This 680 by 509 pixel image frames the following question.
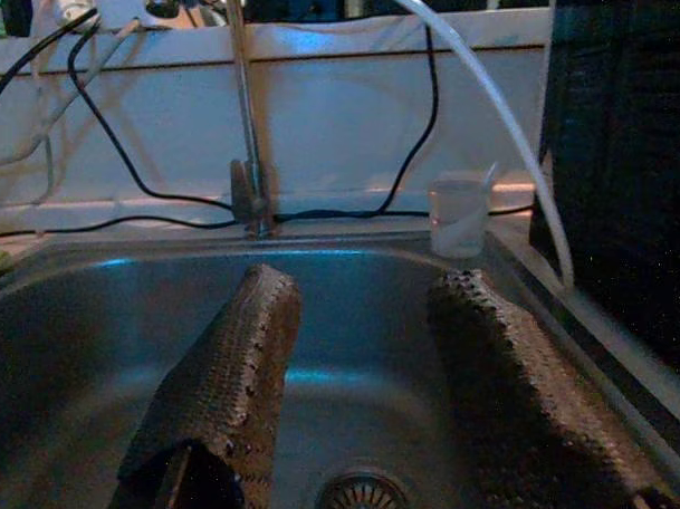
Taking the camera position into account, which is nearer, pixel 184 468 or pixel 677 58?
pixel 184 468

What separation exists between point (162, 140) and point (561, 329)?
476 millimetres

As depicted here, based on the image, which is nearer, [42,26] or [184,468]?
[184,468]

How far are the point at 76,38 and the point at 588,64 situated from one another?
0.517 metres

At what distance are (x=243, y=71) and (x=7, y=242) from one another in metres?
0.370

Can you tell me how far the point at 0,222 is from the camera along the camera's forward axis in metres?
0.583

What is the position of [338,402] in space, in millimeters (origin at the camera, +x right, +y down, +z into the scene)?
(-2, 169, 517)

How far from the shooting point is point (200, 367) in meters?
0.067

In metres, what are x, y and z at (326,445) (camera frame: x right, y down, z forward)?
(-0.015, 0.199, 0.470)

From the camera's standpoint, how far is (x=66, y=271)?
0.482m

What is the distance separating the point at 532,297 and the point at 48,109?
0.568 meters

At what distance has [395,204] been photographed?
569mm

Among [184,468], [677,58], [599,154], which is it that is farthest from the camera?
[599,154]

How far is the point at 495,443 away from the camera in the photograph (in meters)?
0.072

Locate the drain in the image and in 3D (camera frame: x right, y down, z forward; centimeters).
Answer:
(363, 496), at (2.2, 22.7, 42.5)

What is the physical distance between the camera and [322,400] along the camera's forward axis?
51.9cm

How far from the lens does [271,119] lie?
21.14 inches

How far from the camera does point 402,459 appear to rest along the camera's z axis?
452 mm
